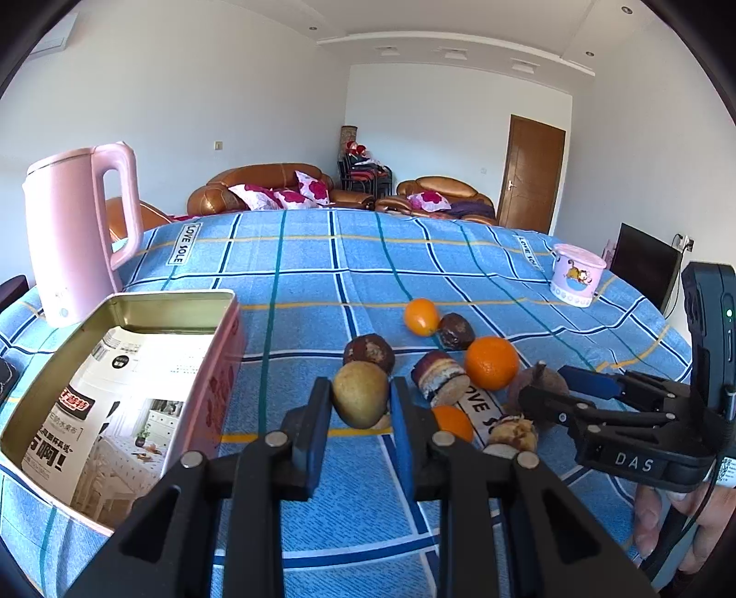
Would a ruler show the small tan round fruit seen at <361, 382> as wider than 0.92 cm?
yes

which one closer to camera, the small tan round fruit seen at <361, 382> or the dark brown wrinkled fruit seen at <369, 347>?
the small tan round fruit

